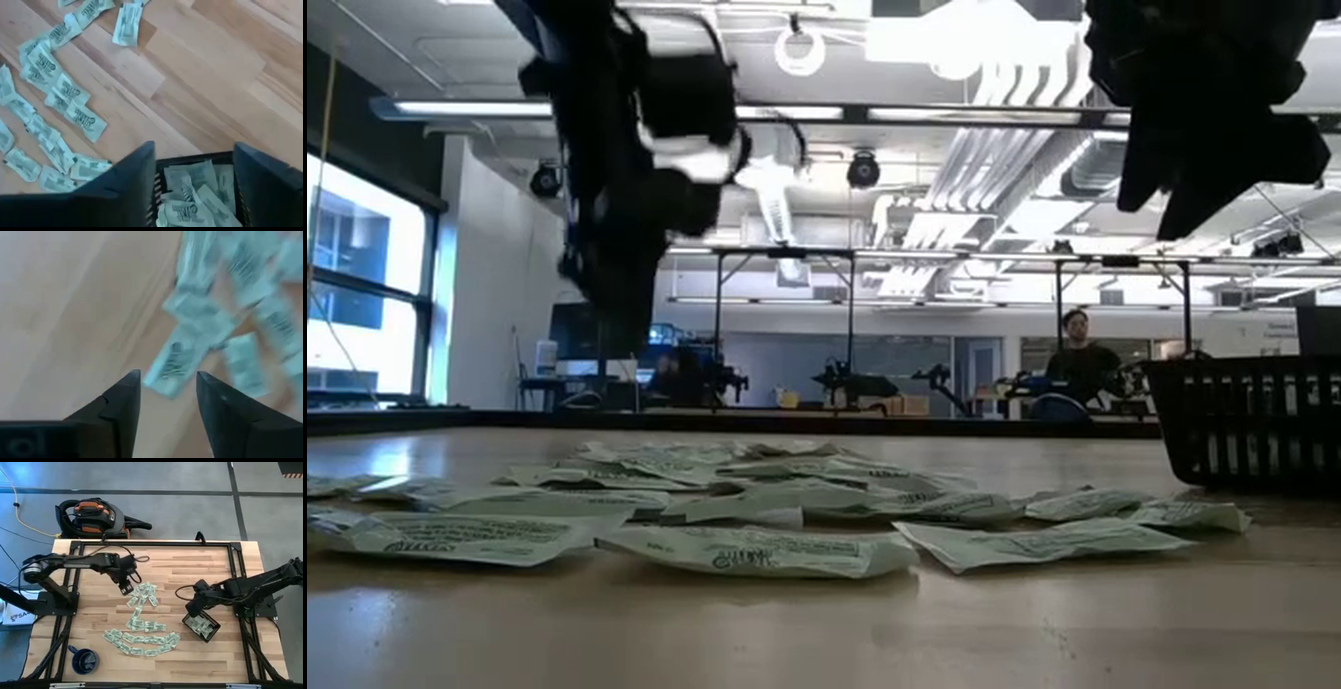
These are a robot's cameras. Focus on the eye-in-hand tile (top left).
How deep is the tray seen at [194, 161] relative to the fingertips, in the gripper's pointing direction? 10.2 centimetres
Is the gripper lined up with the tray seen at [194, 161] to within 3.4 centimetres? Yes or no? no
